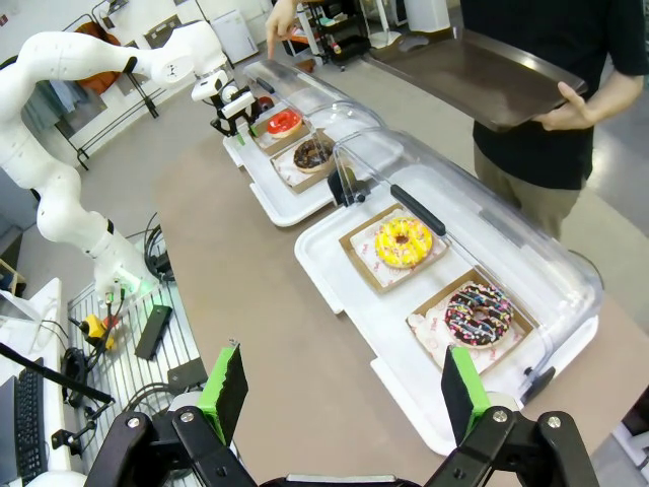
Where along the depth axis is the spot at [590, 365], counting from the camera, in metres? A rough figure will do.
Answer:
about 0.40 metres
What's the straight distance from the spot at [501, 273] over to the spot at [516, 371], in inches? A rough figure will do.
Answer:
about 7 inches
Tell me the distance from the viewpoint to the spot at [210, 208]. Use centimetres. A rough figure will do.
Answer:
about 84 centimetres
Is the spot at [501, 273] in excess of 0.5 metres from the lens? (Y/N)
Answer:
N
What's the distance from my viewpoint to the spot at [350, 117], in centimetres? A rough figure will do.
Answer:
about 59 centimetres
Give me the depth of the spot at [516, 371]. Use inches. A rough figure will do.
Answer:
about 16 inches
